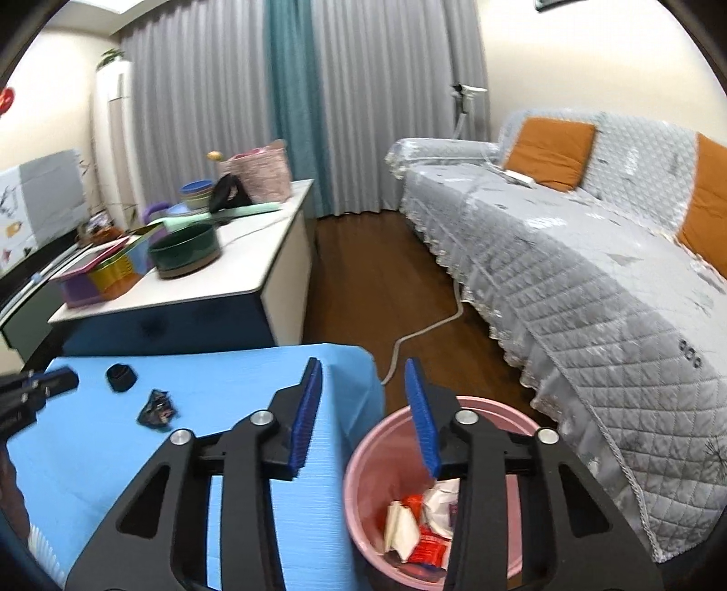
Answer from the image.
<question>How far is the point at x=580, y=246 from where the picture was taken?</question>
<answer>Close to 15.6 inches.</answer>
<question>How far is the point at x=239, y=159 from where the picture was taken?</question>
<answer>Close to 29.1 inches.</answer>
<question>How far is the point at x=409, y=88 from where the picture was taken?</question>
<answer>Close to 65.5 inches.</answer>
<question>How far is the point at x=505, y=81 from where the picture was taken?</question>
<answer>Close to 53.3 inches.</answer>
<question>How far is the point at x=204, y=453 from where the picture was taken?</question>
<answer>Close to 2.6 inches.</answer>
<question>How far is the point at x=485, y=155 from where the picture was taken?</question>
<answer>Close to 57.0 inches.</answer>
